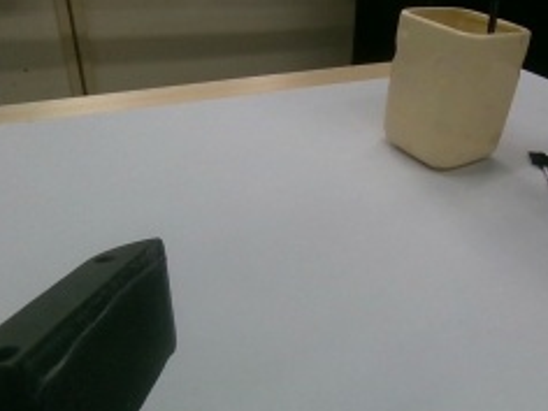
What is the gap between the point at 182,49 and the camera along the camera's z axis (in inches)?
63.50

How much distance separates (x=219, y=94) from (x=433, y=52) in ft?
0.871

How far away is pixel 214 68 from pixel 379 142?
1343 millimetres

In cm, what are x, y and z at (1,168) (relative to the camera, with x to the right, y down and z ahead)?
(-17.8, -2.4, 37.1)

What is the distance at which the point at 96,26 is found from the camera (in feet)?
4.805

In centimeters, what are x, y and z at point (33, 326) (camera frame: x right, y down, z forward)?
(-3.0, 1.5, 6.8)

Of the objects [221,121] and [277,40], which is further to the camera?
[277,40]

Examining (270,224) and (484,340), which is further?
(270,224)

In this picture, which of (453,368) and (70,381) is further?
(453,368)

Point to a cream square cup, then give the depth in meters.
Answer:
[456, 84], 0.356 meters

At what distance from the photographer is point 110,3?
4.773 feet

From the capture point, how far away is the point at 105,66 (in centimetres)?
152.6

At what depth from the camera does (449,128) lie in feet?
1.228

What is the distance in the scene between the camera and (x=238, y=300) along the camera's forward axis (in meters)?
0.266

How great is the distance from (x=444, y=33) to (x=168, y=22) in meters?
1.339

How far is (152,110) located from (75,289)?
16.20 inches

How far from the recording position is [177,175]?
1.228ft

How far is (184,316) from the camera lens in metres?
0.256
